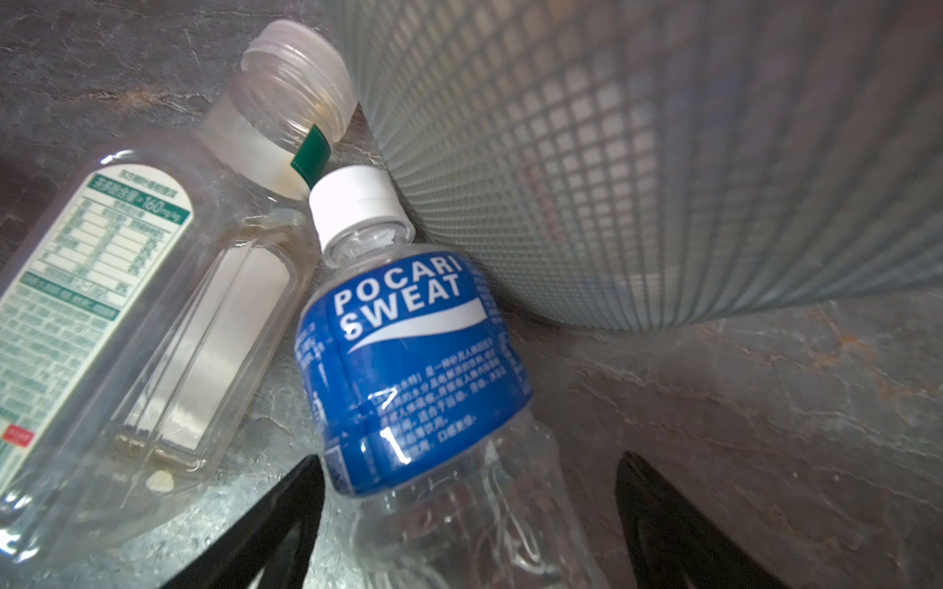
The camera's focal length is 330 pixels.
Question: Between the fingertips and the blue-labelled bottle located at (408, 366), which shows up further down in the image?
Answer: The fingertips

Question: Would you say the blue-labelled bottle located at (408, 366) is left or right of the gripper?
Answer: Left

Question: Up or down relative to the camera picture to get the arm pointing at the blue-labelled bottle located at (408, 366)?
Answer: Up

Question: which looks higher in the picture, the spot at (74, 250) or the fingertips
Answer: The spot at (74, 250)

